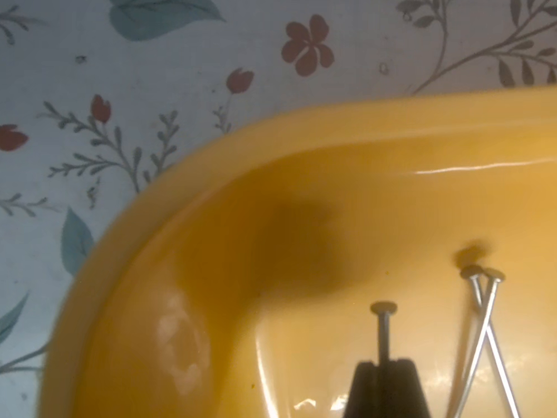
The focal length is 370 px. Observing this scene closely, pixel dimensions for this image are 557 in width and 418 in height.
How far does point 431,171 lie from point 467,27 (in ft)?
0.146

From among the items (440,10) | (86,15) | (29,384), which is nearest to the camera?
(440,10)

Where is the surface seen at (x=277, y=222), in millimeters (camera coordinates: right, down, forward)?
(1, 4, 120)

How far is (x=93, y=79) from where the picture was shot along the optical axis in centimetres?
12.8

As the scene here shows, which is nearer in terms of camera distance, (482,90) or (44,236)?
(482,90)

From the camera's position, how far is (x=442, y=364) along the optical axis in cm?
12.1

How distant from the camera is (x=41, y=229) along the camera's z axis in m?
0.140

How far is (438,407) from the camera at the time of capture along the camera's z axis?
124 mm

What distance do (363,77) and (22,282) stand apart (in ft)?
0.397

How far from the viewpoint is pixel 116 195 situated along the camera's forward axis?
0.438 feet

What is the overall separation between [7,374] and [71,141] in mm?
73

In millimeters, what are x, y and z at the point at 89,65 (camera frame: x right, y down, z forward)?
(-53, -41, 127)

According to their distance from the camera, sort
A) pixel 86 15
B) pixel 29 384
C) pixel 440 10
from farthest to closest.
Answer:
pixel 29 384, pixel 86 15, pixel 440 10

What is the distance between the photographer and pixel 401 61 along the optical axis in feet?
0.358

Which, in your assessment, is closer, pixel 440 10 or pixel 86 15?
pixel 440 10

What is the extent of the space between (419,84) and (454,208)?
39 millimetres

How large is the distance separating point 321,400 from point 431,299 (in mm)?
48

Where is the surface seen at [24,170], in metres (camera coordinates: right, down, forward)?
(-0.073, -0.012, 0.137)

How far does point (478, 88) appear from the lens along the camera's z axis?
10.6 cm

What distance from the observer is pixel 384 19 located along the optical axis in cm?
10.8

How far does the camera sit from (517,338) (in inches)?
4.53
